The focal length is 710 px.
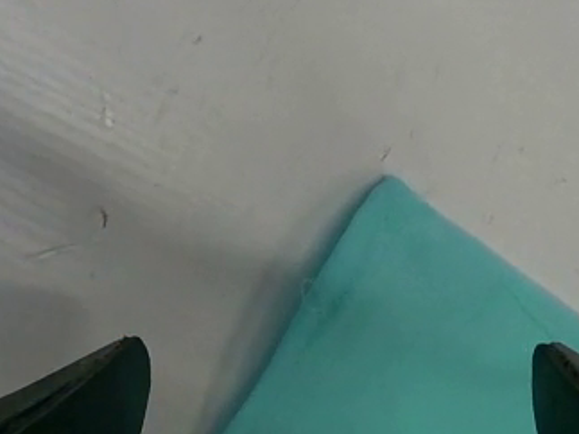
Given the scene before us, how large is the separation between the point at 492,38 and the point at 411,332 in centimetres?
10.6

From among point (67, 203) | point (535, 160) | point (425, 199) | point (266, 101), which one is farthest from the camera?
point (535, 160)

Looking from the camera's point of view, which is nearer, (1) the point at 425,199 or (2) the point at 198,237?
(2) the point at 198,237

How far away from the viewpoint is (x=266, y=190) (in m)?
0.212

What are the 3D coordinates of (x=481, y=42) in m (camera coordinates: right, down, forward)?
(0.066, -0.060, 0.243)

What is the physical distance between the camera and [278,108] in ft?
0.694

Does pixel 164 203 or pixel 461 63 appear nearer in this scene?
pixel 164 203

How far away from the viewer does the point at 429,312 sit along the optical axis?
0.243 m

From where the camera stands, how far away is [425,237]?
23.9cm

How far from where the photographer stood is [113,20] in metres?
0.190

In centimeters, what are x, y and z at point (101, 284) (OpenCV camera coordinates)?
(-5.0, 1.8, 19.3)

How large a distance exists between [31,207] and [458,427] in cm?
16.6

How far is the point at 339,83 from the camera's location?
22.0cm

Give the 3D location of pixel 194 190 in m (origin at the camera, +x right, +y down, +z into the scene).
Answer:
(-0.026, -0.007, 0.202)

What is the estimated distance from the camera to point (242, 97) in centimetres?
20.7

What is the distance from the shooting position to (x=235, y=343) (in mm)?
211

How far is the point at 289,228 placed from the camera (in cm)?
21.6

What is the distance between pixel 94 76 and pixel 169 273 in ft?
0.181

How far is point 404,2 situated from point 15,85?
0.119 meters

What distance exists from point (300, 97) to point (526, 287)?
118 millimetres

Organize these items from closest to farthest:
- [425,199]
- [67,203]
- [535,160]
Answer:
[67,203] → [425,199] → [535,160]

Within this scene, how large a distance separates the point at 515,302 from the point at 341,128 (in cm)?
10.0

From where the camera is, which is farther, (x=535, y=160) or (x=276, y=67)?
(x=535, y=160)
